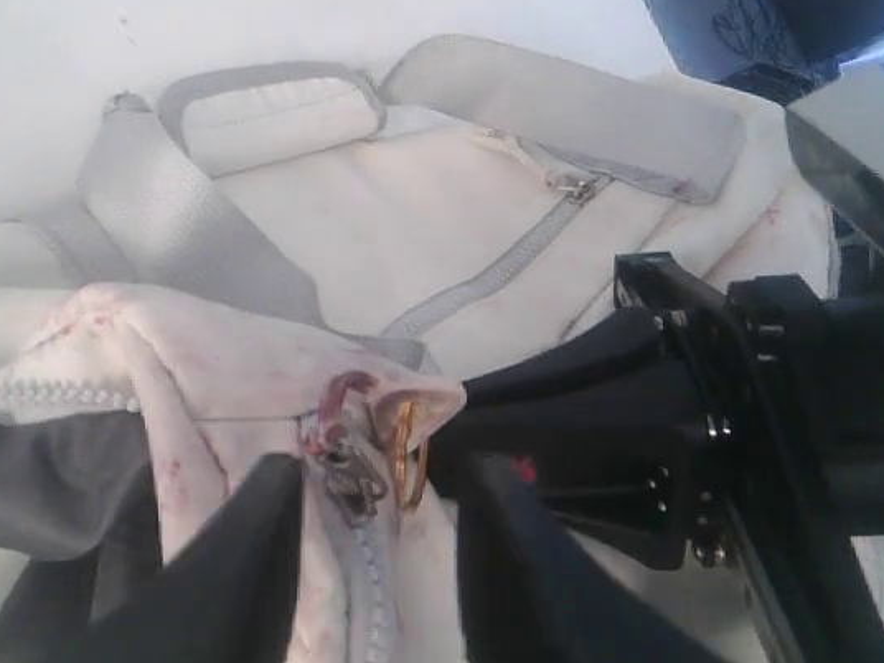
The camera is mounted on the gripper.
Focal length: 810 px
axial distance tip to the grey zipper at x=452, y=299 (millimetres) = 172
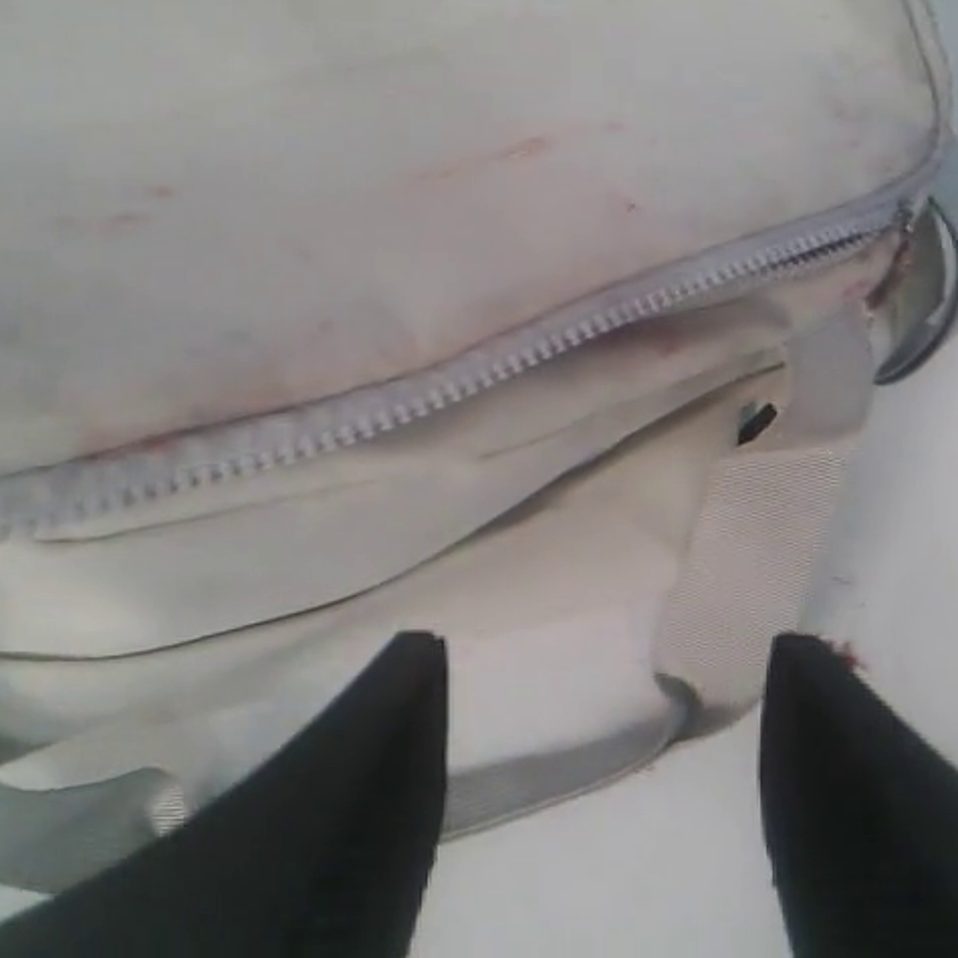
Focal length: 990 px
axial distance tip to the grey zipper at x=27, y=503 (millimetres) = 54
